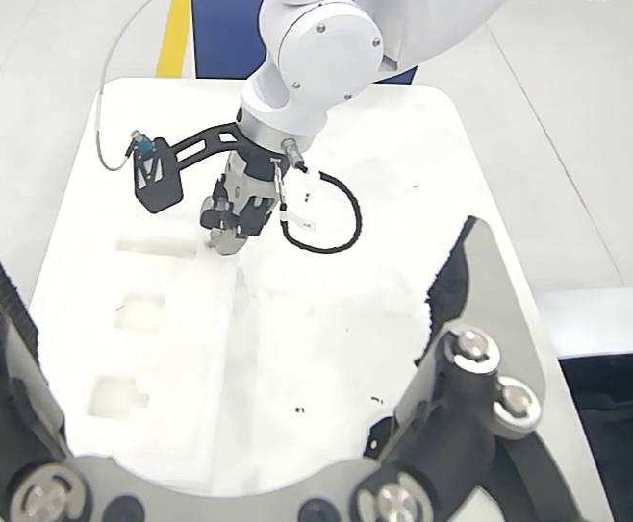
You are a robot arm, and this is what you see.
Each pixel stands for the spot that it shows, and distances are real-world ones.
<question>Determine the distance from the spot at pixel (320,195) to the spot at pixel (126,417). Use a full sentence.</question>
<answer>The spot at pixel (320,195) and the spot at pixel (126,417) are 37.3 centimetres apart.</answer>
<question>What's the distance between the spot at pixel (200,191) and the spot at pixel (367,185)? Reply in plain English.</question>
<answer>Straight-line distance, the spot at pixel (200,191) to the spot at pixel (367,185): 23.6 centimetres.</answer>
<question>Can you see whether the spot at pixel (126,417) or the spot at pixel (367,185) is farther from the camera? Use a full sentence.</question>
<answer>Between the spot at pixel (367,185) and the spot at pixel (126,417), the one that lies farther from the camera is the spot at pixel (367,185).</answer>
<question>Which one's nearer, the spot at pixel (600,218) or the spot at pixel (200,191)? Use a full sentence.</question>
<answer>For the spot at pixel (600,218) versus the spot at pixel (200,191), closer to the camera is the spot at pixel (200,191).</answer>
